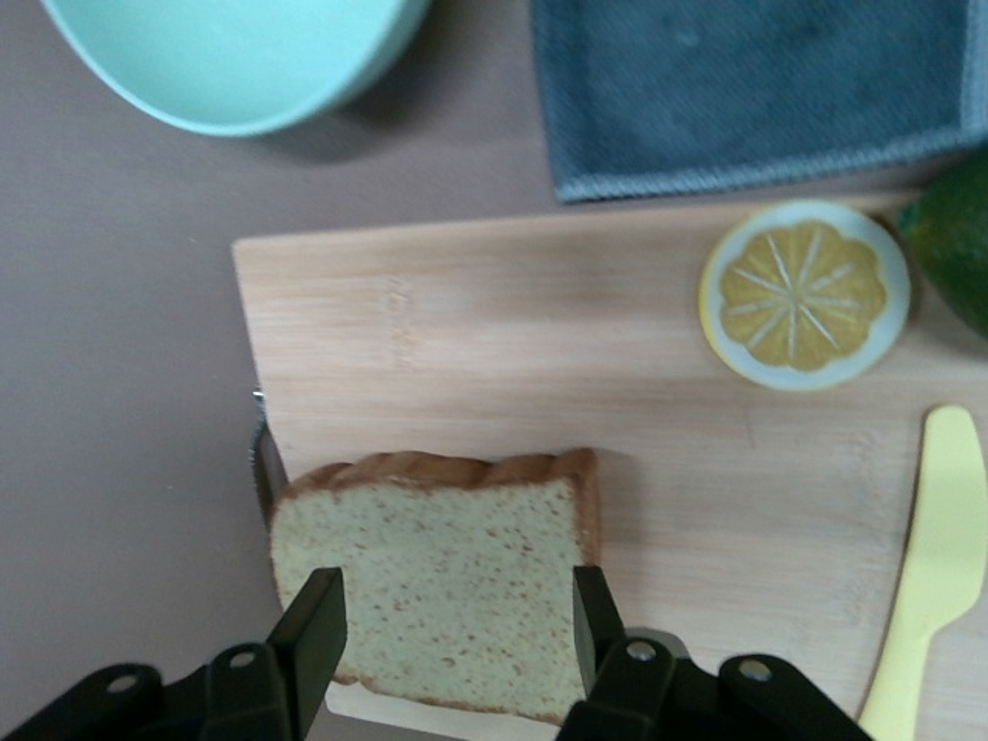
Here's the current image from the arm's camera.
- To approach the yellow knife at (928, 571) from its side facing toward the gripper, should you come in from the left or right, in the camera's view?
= left
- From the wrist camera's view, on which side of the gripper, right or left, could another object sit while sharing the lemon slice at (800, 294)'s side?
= right
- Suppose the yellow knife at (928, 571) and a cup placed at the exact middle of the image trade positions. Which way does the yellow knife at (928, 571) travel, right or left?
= left
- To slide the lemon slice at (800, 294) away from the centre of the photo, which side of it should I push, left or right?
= left
